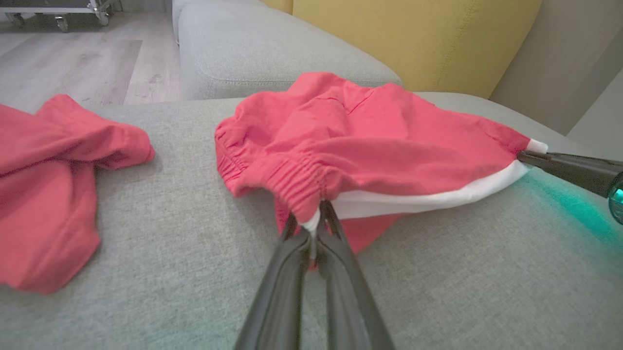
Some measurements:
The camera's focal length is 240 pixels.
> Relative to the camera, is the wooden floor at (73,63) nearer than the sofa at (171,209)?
Nope
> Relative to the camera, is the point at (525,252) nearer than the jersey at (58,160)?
Nope
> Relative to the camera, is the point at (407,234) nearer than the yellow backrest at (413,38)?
Yep
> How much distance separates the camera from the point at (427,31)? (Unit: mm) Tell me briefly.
Measured from the camera, the point at (427,31) is 628 mm away.
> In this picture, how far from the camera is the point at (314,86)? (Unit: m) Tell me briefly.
Relative to the camera, the point at (314,86) sits at a depth of 0.254 m.
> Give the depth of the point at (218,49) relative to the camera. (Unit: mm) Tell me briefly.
From where the picture was taken, the point at (218,49) is about 545 mm away.
